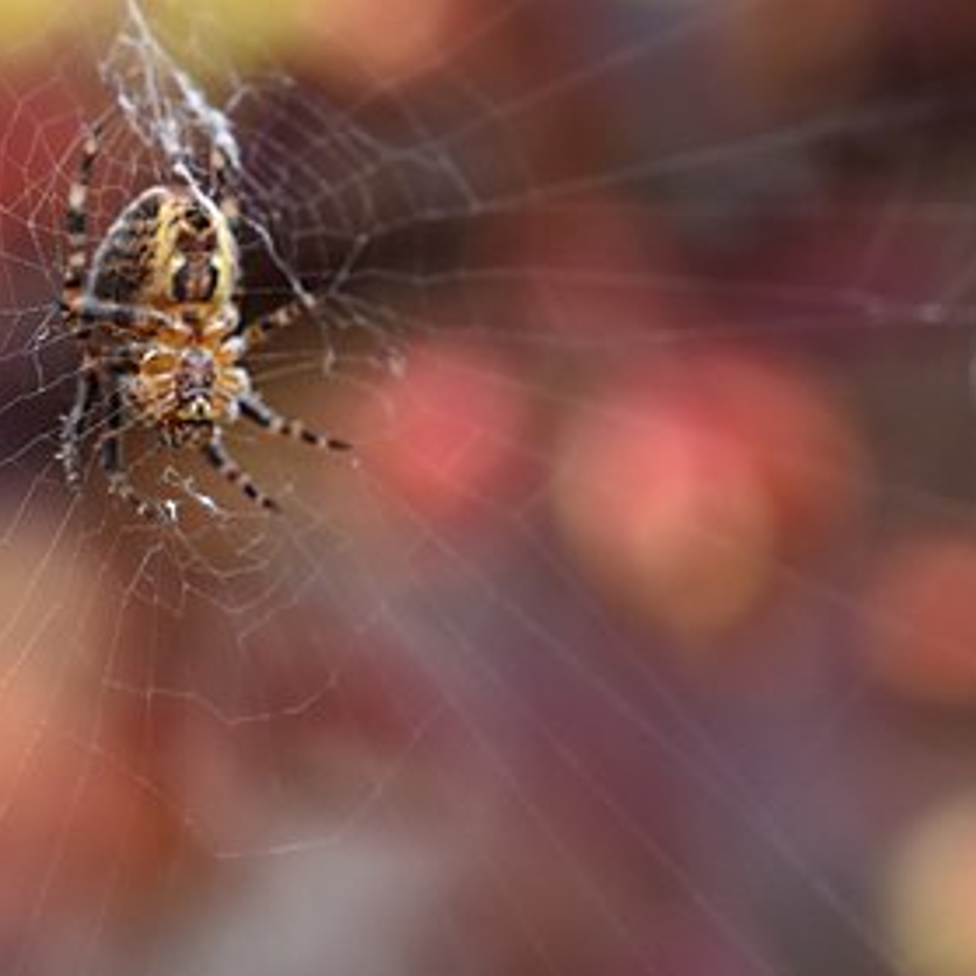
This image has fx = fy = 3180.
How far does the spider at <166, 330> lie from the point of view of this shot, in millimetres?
about 167 millimetres
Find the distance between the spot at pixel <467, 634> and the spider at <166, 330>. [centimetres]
about 2.5 centimetres
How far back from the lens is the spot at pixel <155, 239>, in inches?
about 6.5 inches
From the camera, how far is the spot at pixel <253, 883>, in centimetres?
about 14.2 centimetres
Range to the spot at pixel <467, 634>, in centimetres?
about 15.1 centimetres
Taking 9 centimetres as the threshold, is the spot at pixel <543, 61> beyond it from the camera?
yep
